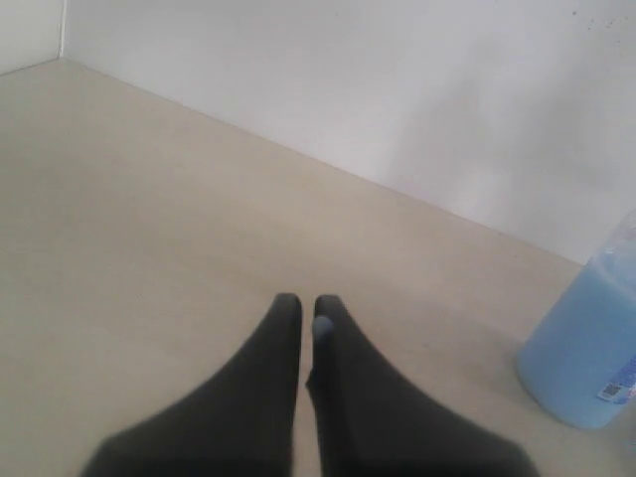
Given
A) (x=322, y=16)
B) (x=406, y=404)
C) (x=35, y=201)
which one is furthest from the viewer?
(x=322, y=16)

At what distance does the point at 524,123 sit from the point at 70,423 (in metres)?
0.587

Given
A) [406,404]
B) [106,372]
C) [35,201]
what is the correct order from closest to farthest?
[406,404], [106,372], [35,201]

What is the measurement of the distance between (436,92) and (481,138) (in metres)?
0.086

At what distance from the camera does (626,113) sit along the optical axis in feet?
1.966

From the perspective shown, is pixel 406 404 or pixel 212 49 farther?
pixel 212 49

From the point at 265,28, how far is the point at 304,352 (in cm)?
60.9

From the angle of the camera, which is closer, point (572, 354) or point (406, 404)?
point (406, 404)

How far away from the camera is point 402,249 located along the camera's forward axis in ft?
1.897

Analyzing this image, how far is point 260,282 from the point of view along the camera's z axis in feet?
1.465

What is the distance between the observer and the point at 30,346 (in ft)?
1.055

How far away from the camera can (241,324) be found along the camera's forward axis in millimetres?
395

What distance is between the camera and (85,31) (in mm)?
710

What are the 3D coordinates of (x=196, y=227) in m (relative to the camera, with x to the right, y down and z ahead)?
(-0.119, 0.011, 0.486)

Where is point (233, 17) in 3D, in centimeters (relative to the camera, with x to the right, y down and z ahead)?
(-11.0, -26.3, 65.2)

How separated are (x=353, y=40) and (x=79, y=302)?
454 millimetres

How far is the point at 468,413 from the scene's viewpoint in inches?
15.40

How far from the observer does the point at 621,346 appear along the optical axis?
0.373 m

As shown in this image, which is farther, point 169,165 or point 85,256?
point 169,165

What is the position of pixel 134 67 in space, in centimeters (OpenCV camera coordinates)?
(-26.5, -21.8, 71.9)

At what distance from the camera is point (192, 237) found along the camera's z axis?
471mm

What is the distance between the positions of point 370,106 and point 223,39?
220 mm

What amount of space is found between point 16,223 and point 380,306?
328 mm
